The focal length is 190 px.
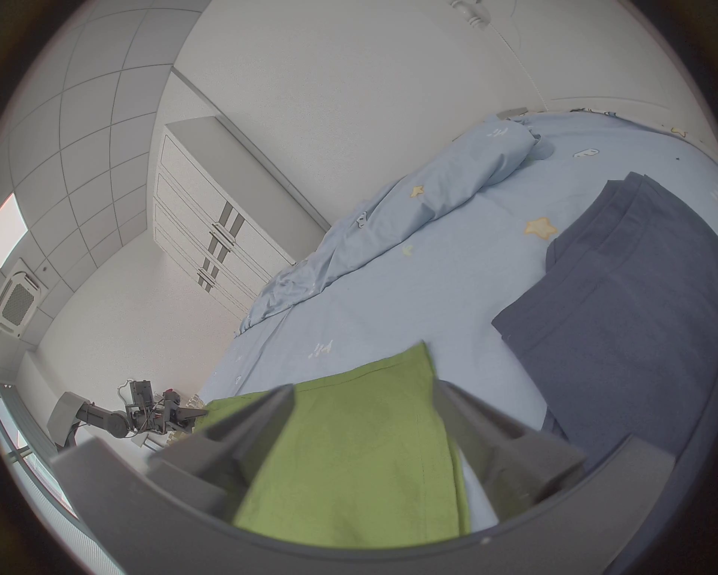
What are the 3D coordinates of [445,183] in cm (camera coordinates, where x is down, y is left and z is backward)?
(-20.3, -17.1, -33.1)

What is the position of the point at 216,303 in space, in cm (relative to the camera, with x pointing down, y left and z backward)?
(19.0, 177.7, -211.0)

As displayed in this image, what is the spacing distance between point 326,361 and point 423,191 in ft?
1.201

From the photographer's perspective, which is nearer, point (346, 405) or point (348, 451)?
point (348, 451)

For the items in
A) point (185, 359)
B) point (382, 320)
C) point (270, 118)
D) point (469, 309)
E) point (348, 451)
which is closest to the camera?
point (348, 451)

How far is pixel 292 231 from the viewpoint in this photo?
137.7cm

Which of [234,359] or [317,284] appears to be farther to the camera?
[234,359]

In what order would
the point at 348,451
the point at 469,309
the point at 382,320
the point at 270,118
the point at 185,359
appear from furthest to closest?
the point at 185,359, the point at 270,118, the point at 382,320, the point at 469,309, the point at 348,451

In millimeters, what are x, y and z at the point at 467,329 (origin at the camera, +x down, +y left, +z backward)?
(37, -97, -156)

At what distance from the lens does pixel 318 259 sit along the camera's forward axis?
593mm

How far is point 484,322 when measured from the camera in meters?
0.148

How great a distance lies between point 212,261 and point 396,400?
202.2 cm

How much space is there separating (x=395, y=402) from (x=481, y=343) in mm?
87

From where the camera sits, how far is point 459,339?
0.510 ft

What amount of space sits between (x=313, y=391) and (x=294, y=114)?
1.659 meters

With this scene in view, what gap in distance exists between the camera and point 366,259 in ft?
1.456

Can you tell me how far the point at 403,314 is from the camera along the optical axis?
0.234 metres

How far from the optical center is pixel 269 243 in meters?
1.254

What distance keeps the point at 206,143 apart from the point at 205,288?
1609 millimetres

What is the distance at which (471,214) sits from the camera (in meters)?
0.279

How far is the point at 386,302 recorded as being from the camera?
0.911 ft

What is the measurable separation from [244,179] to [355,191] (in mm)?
833

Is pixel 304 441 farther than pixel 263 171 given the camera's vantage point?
No
